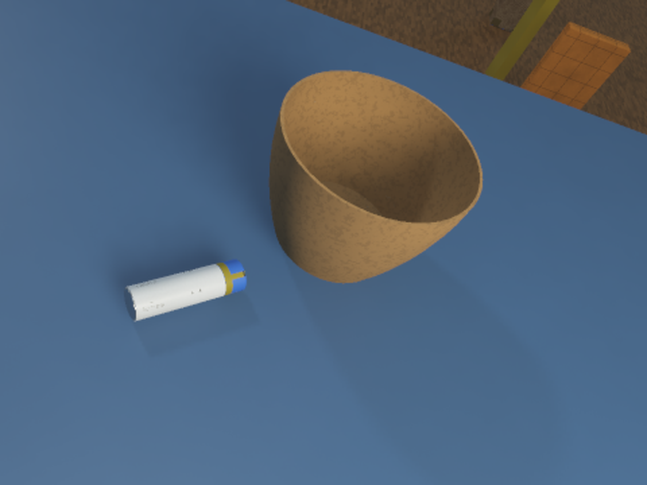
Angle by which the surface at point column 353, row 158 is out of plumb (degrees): 19 degrees
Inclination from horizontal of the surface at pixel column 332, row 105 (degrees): 81 degrees
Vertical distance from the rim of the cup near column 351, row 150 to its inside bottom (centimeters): 6.0 centimetres
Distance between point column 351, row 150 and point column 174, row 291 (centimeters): 12.5 centimetres
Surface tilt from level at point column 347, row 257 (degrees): 76 degrees
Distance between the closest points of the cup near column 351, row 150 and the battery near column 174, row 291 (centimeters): 2.5 centimetres
